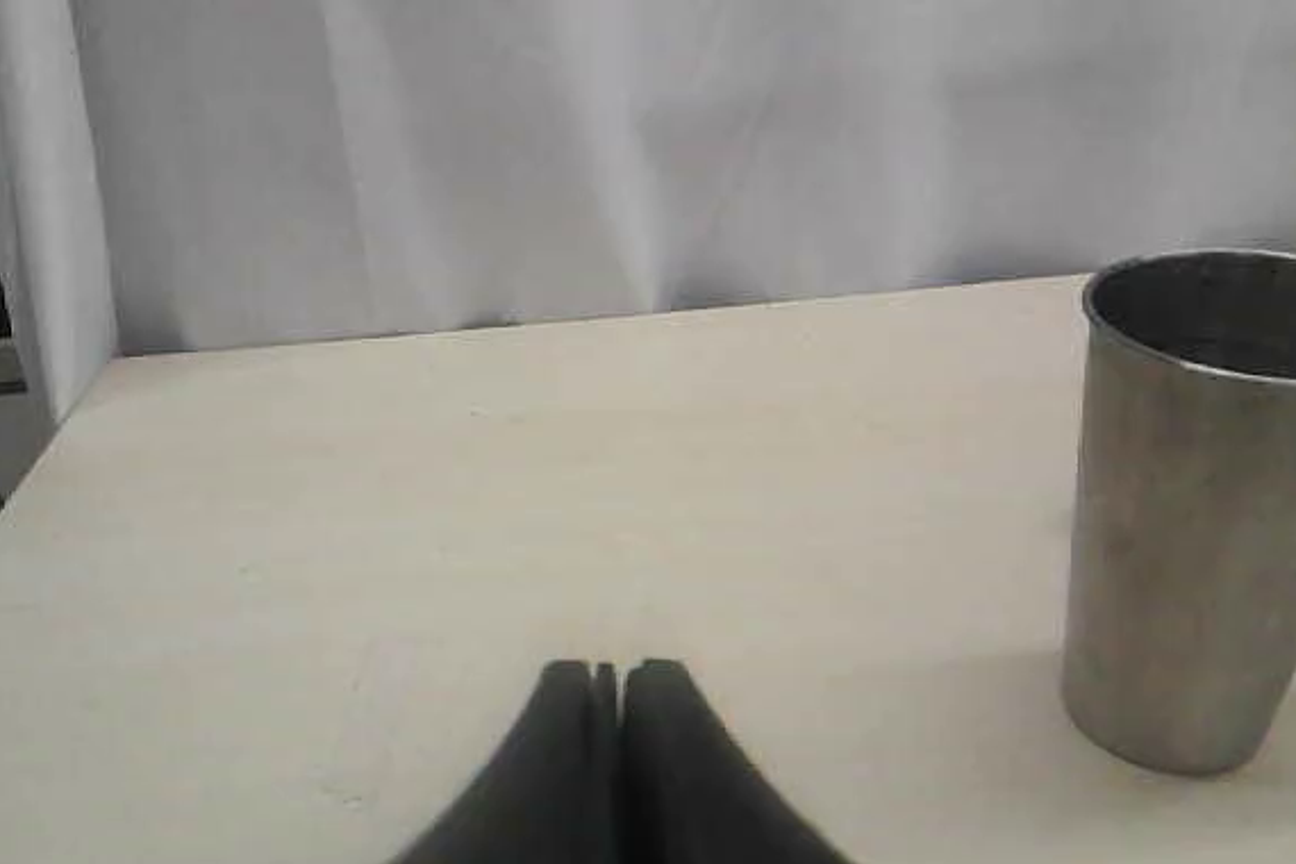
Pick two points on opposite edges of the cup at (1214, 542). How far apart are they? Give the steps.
Physical size ≈ 16.0 cm
Edge pixels: (1202, 774), (1231, 252)
Size in pixels = √((1231 − 1202)² + (774 − 252)²) = 523 px
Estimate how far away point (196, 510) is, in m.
0.532
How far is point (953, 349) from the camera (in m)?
0.619
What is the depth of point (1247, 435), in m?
0.279
